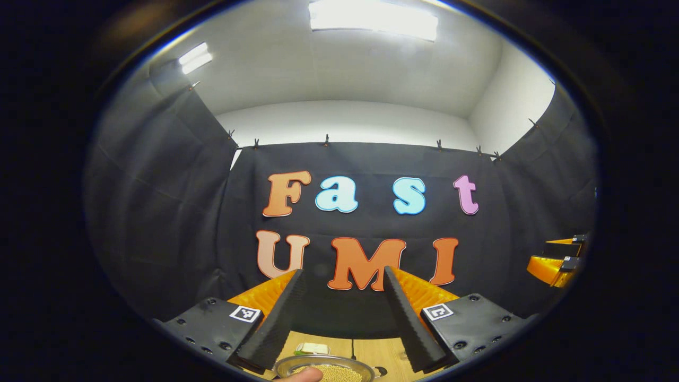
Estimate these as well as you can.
range to pixel (228, 117): 2.32 m
spatial distance pixel (336, 105) to pixel (273, 273): 2.61 m
depth at pixel (344, 71): 1.70 m
more distant: pixel (336, 105) or pixel (273, 273): Pixel (336, 105)
estimated 3D distance, pixel (344, 71) to pixel (223, 106): 2.36 m
